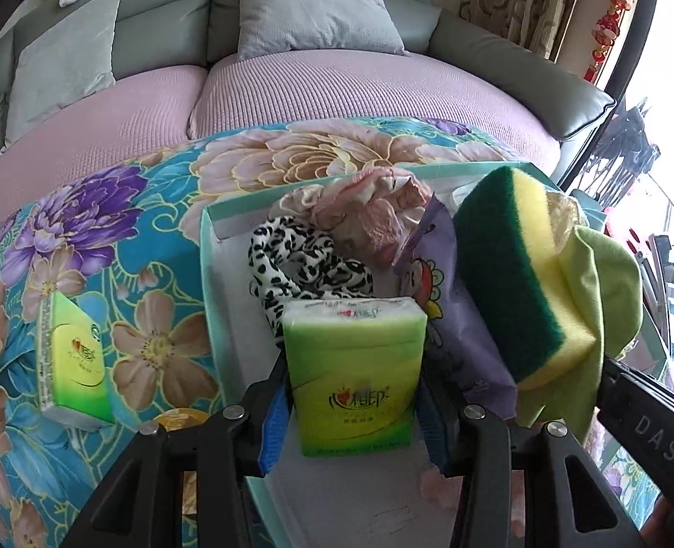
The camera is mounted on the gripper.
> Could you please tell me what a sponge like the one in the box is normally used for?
Scrubbing and cleaning
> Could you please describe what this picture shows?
A black gripper is positioned at a green tissue pack in a box of assorted small items on a floral tablecloth, with a sofa behind.
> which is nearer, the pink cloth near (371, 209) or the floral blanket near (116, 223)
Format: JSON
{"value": "pink cloth"}
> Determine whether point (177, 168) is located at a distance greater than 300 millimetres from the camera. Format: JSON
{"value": false}
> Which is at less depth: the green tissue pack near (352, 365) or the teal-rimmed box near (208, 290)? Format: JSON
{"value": "green tissue pack"}
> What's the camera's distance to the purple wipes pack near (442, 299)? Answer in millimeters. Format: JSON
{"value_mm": 103}
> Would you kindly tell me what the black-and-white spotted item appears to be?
A scrunched-up fabric item, like a scrunchie
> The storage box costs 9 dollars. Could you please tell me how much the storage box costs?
9 dollars
